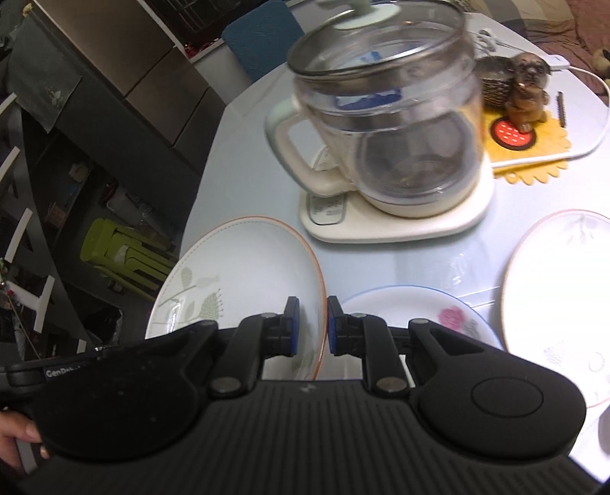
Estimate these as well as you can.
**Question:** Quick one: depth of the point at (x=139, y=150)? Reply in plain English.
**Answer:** Approximately 1.203 m.

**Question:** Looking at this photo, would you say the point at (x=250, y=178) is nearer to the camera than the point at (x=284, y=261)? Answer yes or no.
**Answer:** no

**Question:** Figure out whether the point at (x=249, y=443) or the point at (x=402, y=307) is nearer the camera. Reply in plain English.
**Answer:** The point at (x=249, y=443) is the nearer one.

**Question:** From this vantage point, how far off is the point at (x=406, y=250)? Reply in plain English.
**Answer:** The point at (x=406, y=250) sits about 0.296 m away.

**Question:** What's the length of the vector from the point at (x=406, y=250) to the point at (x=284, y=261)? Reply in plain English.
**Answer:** Straight line: 0.168 m.

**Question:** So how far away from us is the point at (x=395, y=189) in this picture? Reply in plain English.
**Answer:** The point at (x=395, y=189) sits about 0.248 m away.

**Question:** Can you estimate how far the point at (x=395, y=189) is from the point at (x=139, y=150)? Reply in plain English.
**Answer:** Approximately 1.389 m.

